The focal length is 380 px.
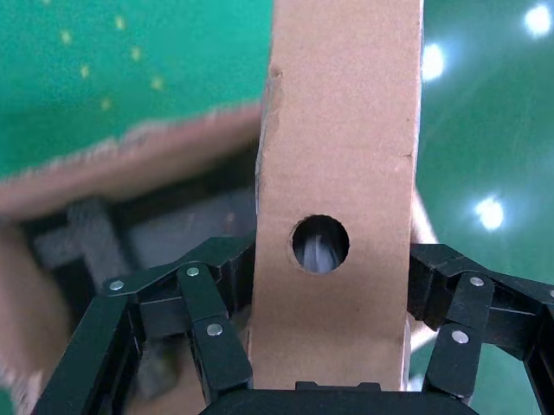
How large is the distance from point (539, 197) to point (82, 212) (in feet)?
2.434

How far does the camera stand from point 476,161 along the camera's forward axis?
631 millimetres

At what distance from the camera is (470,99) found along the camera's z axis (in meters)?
0.640

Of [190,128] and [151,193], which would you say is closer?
[190,128]

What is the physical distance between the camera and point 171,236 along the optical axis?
559 mm

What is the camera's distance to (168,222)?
22.02 inches

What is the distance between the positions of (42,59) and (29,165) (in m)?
0.143

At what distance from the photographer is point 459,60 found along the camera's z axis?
0.638m

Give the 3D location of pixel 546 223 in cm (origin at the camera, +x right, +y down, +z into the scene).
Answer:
(48.7, 2.9, 65.1)

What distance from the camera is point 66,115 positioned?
0.525 meters

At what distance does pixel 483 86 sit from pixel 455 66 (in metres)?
0.063

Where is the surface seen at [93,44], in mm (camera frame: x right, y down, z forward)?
(-253, -225, 533)

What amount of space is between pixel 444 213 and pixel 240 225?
33.6 cm

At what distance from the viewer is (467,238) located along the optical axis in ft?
2.021

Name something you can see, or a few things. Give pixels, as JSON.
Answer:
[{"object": "carton", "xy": [5, 285]}, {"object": "box", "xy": [335, 173]}]

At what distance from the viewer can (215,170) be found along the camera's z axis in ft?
1.892

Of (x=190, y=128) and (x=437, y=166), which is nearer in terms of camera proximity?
(x=190, y=128)
